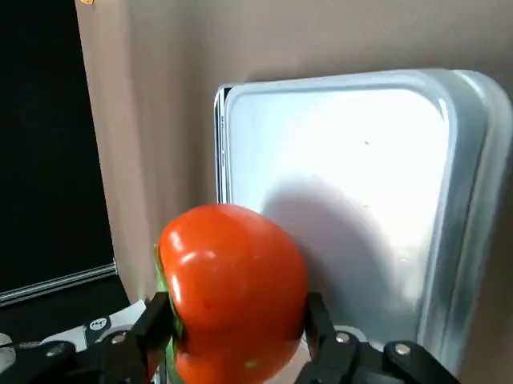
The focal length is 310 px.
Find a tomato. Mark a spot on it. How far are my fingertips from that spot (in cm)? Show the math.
Where the fingertips would meet: pixel (240, 301), depth ≈ 15.6 cm
Tomato: pixel (234, 268), depth ≈ 12.4 cm
Ahead = object depth − fingertip depth = 12.4 − 15.6 = -3.2 cm
Right of the fingertips ≈ -0.1 cm
Down from the fingertips ≈ -2.5 cm
Straight-line distance = √(ahead² + right² + down²) = √((-3.2)² + (-0.1)² + (-2.5)²) = 4.1 cm
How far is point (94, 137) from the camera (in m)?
1.23
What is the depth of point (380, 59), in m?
0.15
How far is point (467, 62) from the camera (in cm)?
11.8
